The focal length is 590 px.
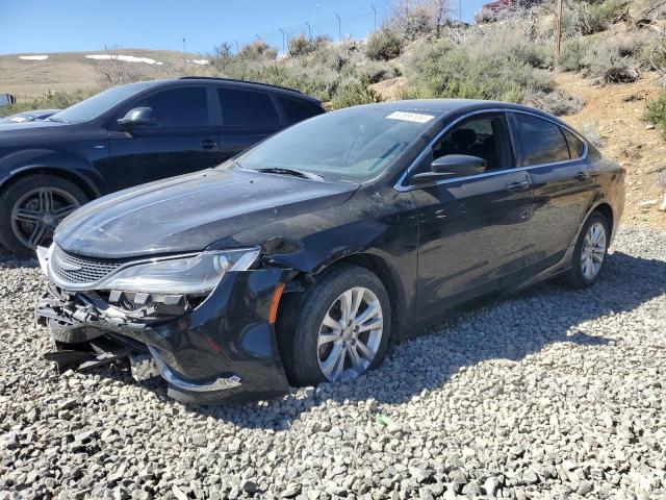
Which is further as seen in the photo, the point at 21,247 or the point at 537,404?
the point at 21,247

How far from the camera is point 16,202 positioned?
541cm

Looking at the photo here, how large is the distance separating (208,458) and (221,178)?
6.50 ft

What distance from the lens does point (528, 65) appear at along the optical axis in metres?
16.0

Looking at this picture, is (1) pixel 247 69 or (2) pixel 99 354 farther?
(1) pixel 247 69

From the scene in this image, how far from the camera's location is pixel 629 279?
5891mm

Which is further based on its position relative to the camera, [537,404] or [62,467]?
[537,404]

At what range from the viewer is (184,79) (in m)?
6.60

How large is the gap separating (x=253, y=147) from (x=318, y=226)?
6.06ft

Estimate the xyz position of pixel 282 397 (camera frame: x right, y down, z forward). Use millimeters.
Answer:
(-263, 768, 3074)

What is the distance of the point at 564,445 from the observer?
2.88 m

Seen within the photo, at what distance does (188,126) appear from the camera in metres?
6.49

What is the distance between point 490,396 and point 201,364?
1605mm

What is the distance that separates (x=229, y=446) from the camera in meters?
2.74

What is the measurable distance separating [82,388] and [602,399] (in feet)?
9.42

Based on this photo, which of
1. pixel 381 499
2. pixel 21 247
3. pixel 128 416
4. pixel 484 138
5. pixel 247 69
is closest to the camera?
pixel 381 499

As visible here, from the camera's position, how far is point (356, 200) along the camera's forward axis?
348 centimetres

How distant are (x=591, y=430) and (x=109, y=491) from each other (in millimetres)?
2306

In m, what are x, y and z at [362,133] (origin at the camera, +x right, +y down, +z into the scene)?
(0.21, -0.83, 4.21)

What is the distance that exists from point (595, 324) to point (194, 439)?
324 cm

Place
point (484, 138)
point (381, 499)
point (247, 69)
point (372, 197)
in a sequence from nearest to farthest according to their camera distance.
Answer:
point (381, 499), point (372, 197), point (484, 138), point (247, 69)

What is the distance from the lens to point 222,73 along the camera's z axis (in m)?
28.2

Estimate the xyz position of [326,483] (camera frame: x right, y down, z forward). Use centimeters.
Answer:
(-3, 100, 253)
